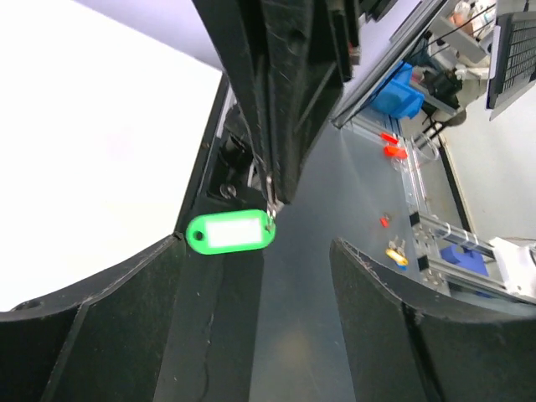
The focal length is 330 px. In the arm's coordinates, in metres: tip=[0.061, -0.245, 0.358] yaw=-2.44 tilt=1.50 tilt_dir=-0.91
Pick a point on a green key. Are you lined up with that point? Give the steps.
Green key: at (230, 232)
Going straight down, the gripper lands at: (137, 358)
Gap right in the picture: about -0.005 m, after correcting for the viewing angle (in raw pixels, the point is right of the landing spot)
Gap up in the picture: about 0.015 m
Picture right, in the arm's axes = (cos(yaw), sin(yaw)) = (cos(-2.44), sin(-2.44)) = (-0.764, -0.645)
Picture up, in the arm's axes = (-sin(yaw), cos(yaw)) = (0.645, -0.764)
Move = gap right * picture right + gap up * picture up = -0.005 * (-0.764, -0.645) + 0.015 * (0.645, -0.764) = (0.013, -0.008) m
Target = tip + move = (0.061, -0.245) + (0.013, -0.008) = (0.074, -0.253) m
Distance to move = sqrt(0.013^2 + (-0.008)^2) = 0.015 m
Lined up (within 0.02 m)? 0.015 < 0.02, so yes
